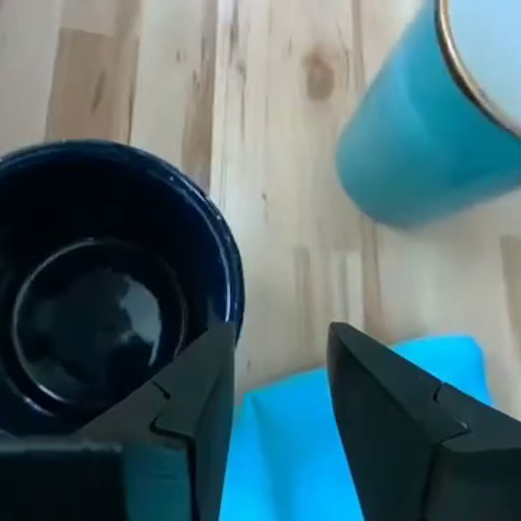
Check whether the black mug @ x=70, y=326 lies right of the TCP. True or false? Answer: False
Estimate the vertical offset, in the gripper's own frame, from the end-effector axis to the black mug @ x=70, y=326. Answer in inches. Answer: Down by 1.3 in
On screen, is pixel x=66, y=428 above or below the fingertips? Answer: Below
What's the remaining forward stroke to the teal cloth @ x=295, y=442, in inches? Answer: 3.0 in
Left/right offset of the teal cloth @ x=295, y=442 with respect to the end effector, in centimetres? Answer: Right by 1.2 cm
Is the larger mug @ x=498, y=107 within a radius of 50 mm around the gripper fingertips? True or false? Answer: False
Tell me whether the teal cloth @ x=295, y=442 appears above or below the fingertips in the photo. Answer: Below
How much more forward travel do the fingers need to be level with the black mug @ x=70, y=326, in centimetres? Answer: 7.4 cm
